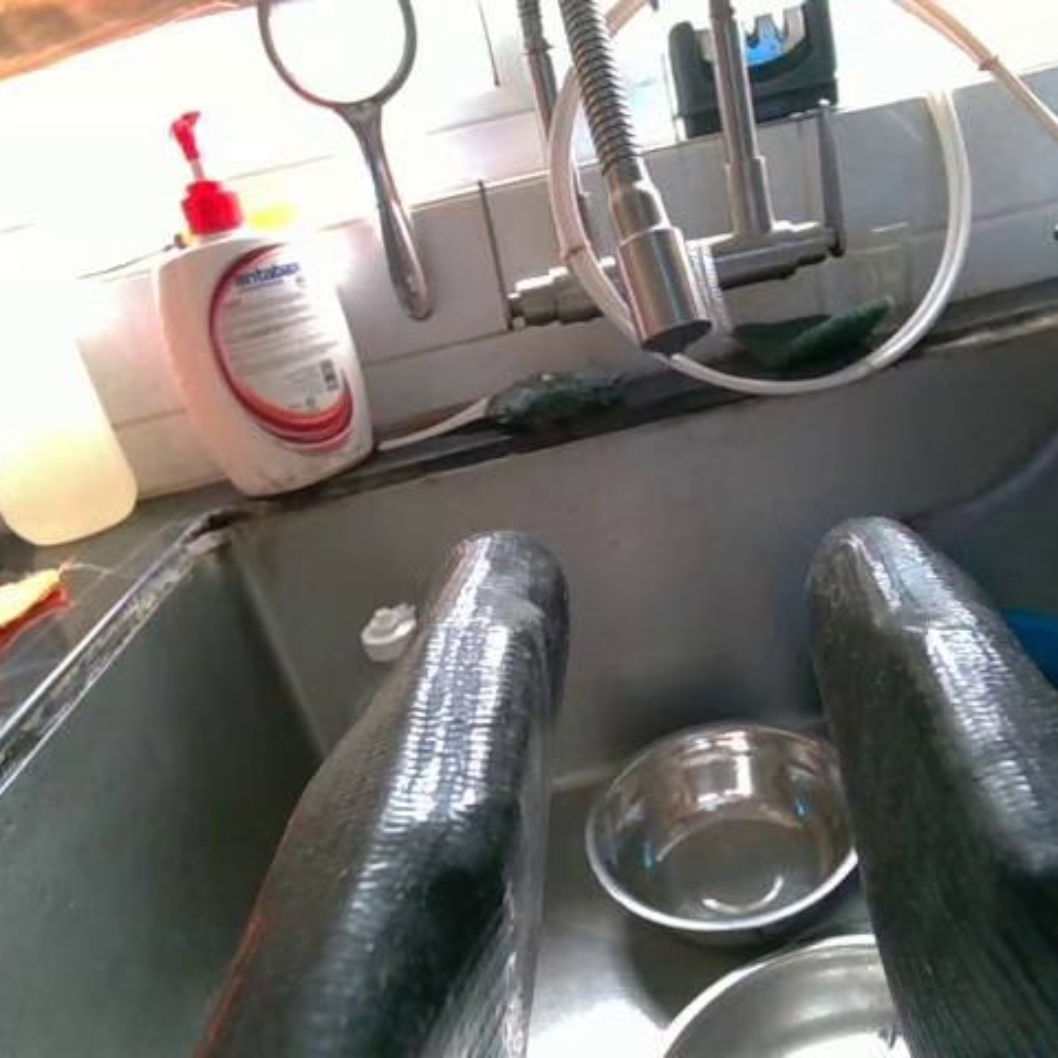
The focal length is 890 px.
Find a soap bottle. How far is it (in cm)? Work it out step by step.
Location: (263, 331)
Edges: (163, 325), (332, 275)
Span in the image = √((332 - 163)² + (325 - 275)²) = 176 px
True span ≈ 8.9 cm
Distance = focal length · true span / span in the image = 890 · 8.9 / 176 = 45.0 cm
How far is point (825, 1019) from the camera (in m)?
0.373
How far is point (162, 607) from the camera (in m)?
0.388
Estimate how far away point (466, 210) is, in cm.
49.8
